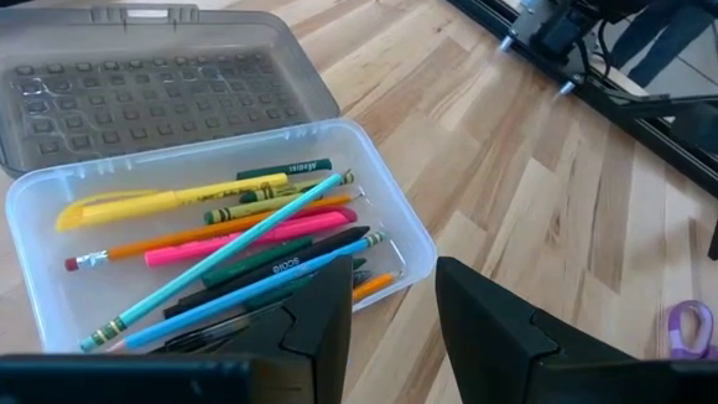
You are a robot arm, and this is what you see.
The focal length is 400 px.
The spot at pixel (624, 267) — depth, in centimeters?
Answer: About 41.2 cm
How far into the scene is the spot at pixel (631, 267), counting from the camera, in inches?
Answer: About 16.4 in
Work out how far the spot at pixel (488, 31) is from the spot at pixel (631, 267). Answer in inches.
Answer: About 15.2 in
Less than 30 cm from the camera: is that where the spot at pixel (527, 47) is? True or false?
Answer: False
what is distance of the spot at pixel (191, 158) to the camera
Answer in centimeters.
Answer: About 26.2 cm
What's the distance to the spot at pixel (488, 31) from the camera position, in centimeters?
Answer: About 60.4 cm
